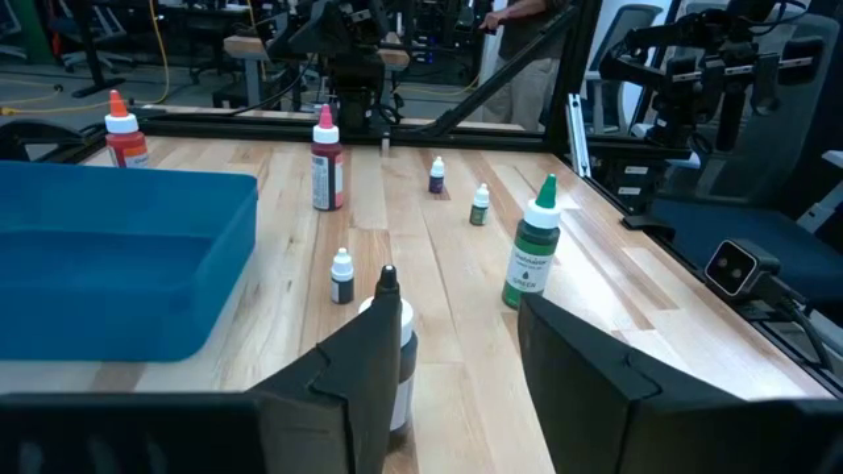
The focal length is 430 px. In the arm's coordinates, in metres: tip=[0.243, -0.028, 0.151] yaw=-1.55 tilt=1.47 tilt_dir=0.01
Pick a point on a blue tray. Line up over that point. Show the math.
Blue tray: at (127, 241)
Going straight down, the gripper lands: below the image
Error right in the image ≈ -0.287 m
Error up in the image ≈ 0.276 m
Image right, in the arm's axes = (cos(yaw), sin(yaw)) = (cos(-1.55), sin(-1.55)) = (0.021, -1.000)
Image up, in the arm's axes = (-sin(yaw), cos(yaw)) = (1.000, 0.021)
Move = error right × image right + error up × image up = -0.287 × (0.021, -1.000) + 0.276 × (1.000, 0.021) = (0.270, 0.293) m
New position = tip + move = (0.243, -0.028) + (0.270, 0.293) = (0.513, 0.265) m
Distance to move = √(0.270² + 0.293²) = 0.398 m
Lined up before the move (within 0.02 m)? 0.398 ≥ 0.02, so no
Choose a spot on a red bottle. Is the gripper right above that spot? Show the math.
Red bottle: at (326, 149)
Going straight down, the gripper lands: below the image
Error right in the image ≈ -0.116 m
Error up in the image ≈ 0.379 m
Image right, in the arm's axes = (cos(yaw), sin(yaw)) = (cos(-1.55), sin(-1.55)) = (0.021, -1.000)
Image up, in the arm's axes = (-sin(yaw), cos(yaw)) = (1.000, 0.021)
Move = error right × image right + error up × image up = -0.116 × (0.021, -1.000) + 0.379 × (1.000, 0.021) = (0.377, 0.124) m
New position = tip + move = (0.243, -0.028) + (0.377, 0.124) = (0.620, 0.096) m
Distance to move = √(0.377² + 0.124²) = 0.397 m
Lined up (within 0.02 m)? 0.397 ≥ 0.02, so no
